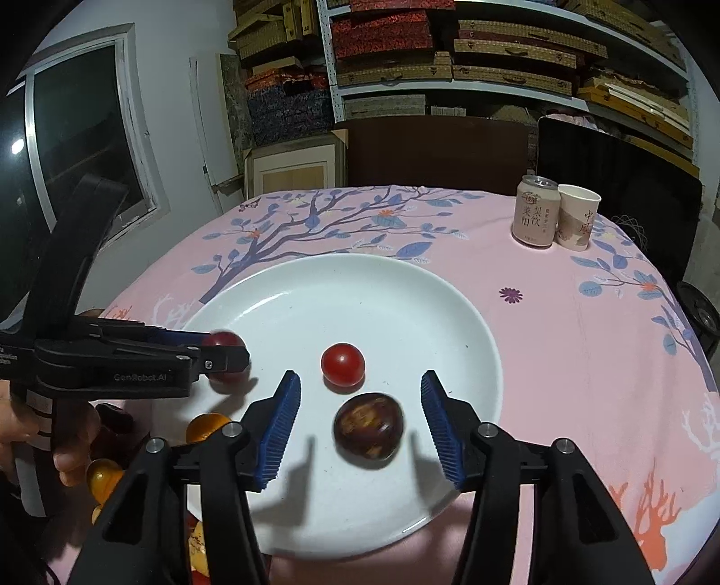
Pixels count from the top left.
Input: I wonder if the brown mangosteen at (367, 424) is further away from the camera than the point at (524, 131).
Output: no
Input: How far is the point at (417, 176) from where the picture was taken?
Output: 113.6 centimeters
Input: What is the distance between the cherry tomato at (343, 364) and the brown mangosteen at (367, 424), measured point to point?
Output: 5.2 centimeters
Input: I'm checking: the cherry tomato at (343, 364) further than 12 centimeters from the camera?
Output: yes
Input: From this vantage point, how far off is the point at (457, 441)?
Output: 7.3 centimeters
